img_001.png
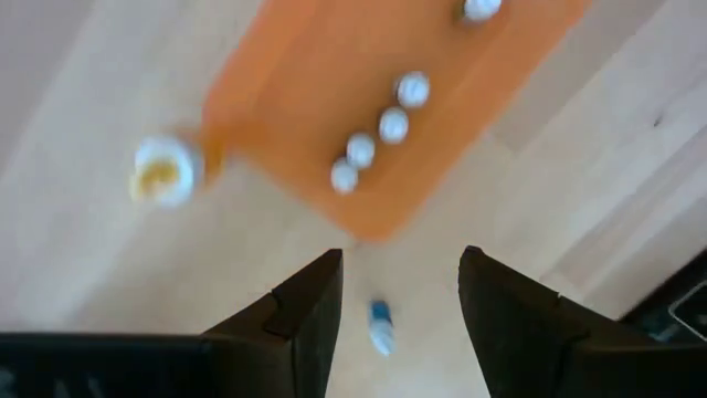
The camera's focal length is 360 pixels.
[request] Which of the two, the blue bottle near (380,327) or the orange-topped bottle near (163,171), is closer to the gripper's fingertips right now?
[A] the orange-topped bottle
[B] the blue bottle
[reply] [A] the orange-topped bottle
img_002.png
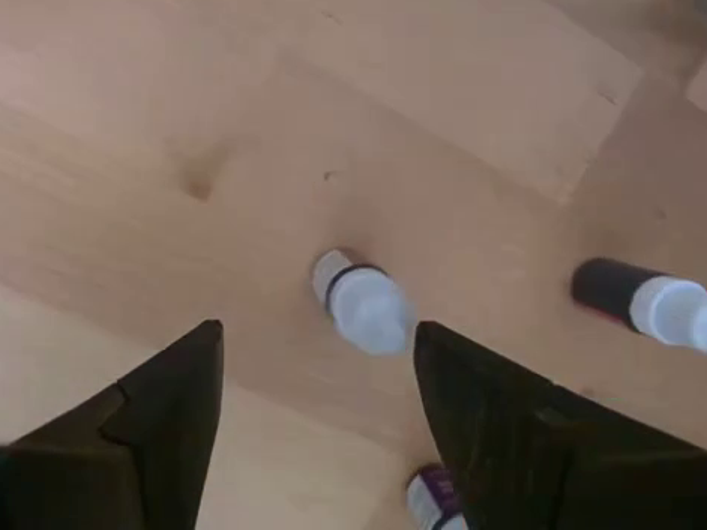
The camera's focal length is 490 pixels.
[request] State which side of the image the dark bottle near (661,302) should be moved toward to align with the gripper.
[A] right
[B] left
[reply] [B] left
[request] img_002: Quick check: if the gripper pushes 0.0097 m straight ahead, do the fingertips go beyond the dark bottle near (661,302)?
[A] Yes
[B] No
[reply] [B] No
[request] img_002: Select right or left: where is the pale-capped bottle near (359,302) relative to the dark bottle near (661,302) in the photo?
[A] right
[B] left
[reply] [B] left
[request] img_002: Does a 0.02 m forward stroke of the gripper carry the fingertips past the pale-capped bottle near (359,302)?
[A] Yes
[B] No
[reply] [A] Yes
